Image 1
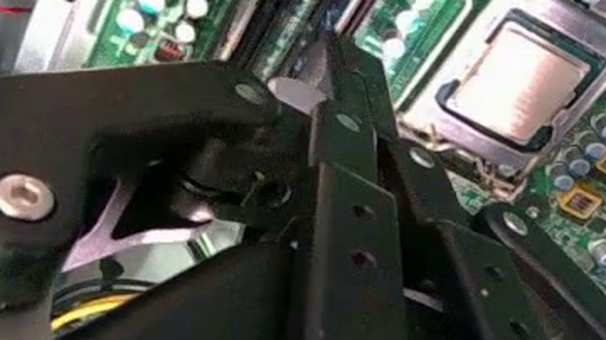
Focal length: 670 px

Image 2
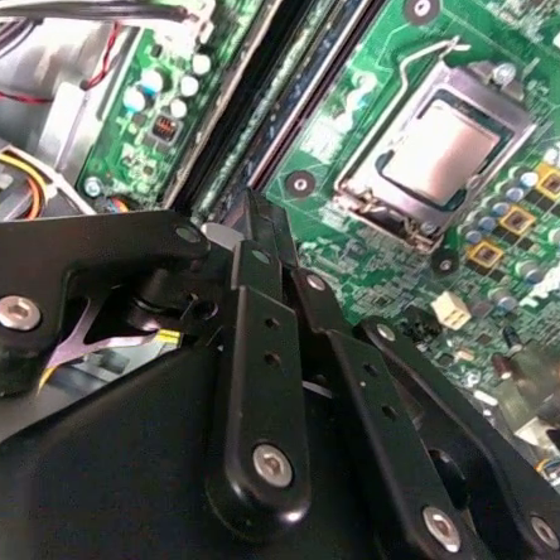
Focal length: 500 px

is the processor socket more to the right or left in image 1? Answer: right
